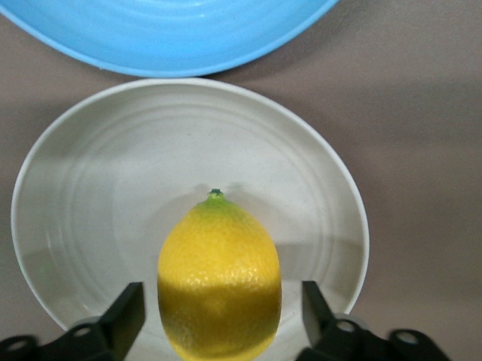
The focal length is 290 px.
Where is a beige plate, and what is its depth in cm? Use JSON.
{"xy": [67, 195], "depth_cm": 16.7}
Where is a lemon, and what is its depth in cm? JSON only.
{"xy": [219, 276], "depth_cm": 12.9}
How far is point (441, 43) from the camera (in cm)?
13.7
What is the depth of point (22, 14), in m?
0.12
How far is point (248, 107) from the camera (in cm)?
14.1
